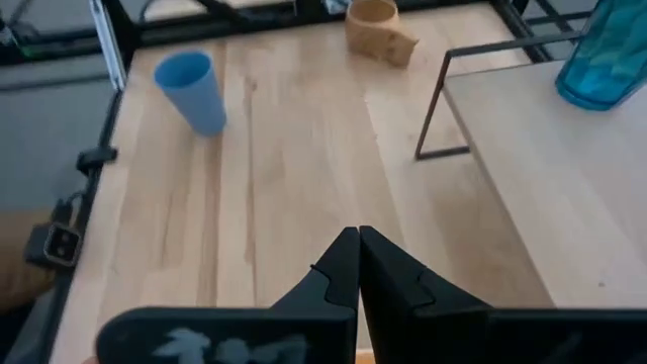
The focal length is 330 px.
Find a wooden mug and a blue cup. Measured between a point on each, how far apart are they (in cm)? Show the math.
Wooden mug: at (378, 38), depth: about 55.1 cm
Blue cup: at (185, 76), depth: about 47.8 cm
Gap in the image plane: about 30.9 cm
Depth gap = 55.1 - 47.8 = 7.3 cm
Total distance = sqrt(gap in the image plane^2 + depth gap^2) = sqrt(30.9^2 + 7.3^2) = 31.8 cm
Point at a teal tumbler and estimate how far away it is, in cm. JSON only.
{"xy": [603, 74], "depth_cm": 28.5}
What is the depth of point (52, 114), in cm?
178.7
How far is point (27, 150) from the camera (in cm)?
165.4
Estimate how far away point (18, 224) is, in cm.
64.9
